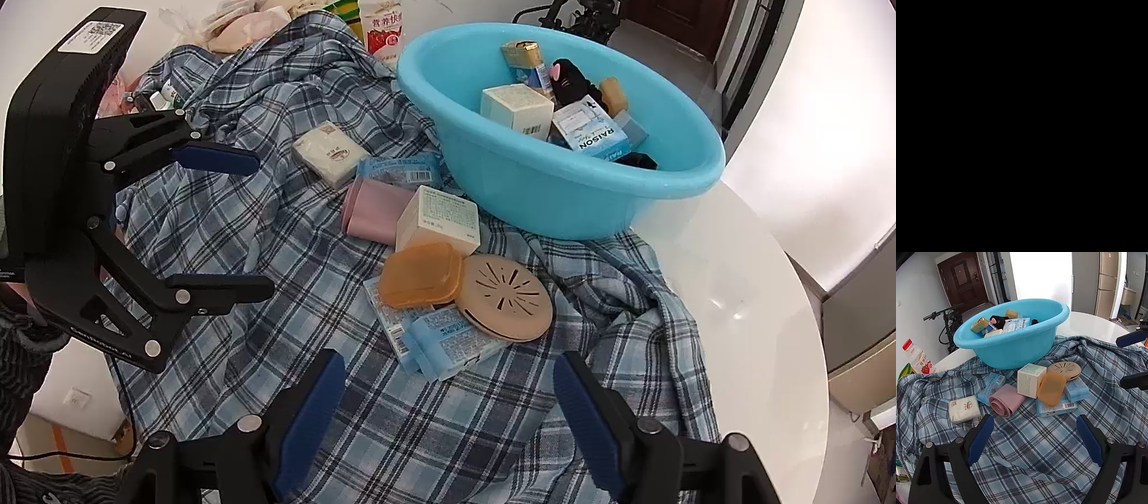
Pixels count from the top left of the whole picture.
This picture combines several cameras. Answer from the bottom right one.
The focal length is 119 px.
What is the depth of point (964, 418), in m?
0.213
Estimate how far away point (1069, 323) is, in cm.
43.2
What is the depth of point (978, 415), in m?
0.231
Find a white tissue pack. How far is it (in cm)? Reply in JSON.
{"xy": [964, 409], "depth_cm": 22.3}
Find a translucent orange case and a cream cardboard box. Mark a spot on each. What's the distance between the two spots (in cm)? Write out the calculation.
Translucent orange case: at (1051, 390), depth ≈ 21.3 cm
Cream cardboard box: at (1029, 380), depth ≈ 22.0 cm
Gap in the image plane ≈ 4.5 cm
Depth gap = 22.0 - 21.3 = 0.7 cm
Straight-line distance = √(gap in the image plane² + depth gap²) = √(4.5² + 0.7²) = 4.6 cm
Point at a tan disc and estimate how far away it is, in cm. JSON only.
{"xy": [1064, 370], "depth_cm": 25.0}
